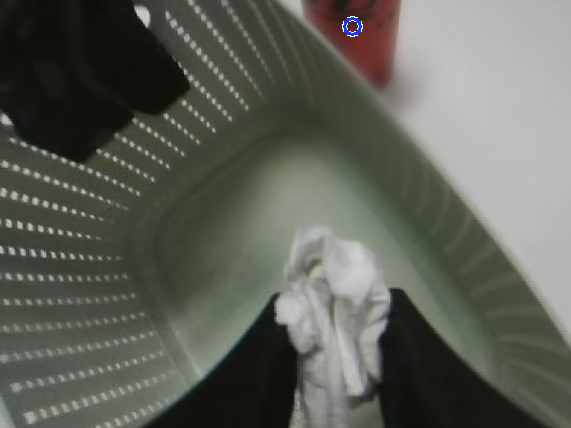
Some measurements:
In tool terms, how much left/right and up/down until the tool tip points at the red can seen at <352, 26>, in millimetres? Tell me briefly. Move the gripper 10 mm right and 53 mm up.
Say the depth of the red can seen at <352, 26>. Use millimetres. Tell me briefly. I'd say 288 mm.
